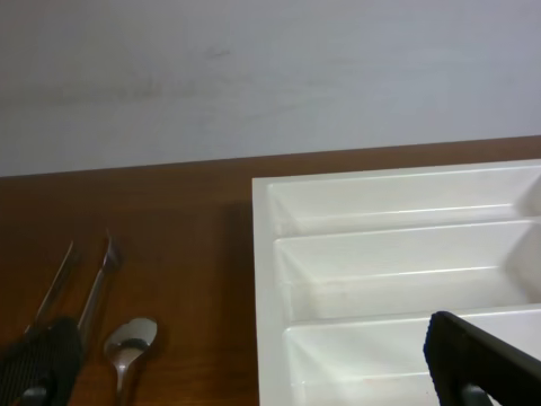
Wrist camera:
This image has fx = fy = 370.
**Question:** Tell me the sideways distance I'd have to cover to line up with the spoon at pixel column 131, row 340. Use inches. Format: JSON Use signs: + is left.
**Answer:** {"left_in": 4}

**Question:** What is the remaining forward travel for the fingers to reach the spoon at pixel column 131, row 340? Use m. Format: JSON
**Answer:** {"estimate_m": 0.15}

